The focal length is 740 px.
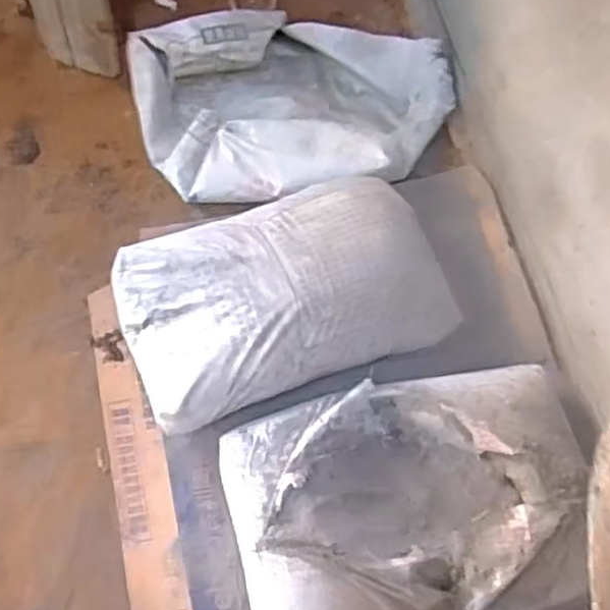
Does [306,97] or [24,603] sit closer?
[24,603]

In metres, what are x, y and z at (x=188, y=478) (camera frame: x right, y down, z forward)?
(-0.226, 0.336, 1.426)

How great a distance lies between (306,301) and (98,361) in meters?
0.463

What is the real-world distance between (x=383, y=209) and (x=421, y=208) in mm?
268

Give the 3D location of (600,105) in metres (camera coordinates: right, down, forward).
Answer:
(0.499, -0.339, 1.302)

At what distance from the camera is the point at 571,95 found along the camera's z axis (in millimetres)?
1373

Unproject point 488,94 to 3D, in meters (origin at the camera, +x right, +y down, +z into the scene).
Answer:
(0.408, -0.472, 1.697)

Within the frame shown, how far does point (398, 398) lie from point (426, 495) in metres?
0.190

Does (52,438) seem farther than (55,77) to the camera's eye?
No

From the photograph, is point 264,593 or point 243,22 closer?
point 264,593

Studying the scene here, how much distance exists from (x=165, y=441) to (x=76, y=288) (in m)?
0.407

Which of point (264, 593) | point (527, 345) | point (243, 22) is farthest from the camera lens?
point (243, 22)

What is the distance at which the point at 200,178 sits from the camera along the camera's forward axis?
170.3cm

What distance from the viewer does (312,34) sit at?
1.802 meters

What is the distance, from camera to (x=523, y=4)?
1501mm

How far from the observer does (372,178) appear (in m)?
1.625

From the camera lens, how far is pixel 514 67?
156.8 cm

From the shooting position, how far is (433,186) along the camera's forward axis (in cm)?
172.3

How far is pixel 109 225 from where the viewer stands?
1668mm

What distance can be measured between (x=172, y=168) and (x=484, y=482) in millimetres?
965

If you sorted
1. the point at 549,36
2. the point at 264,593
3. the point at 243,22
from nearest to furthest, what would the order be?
the point at 264,593 → the point at 549,36 → the point at 243,22

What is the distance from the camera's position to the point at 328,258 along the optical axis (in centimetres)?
142.8

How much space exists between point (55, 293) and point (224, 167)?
47.8 cm
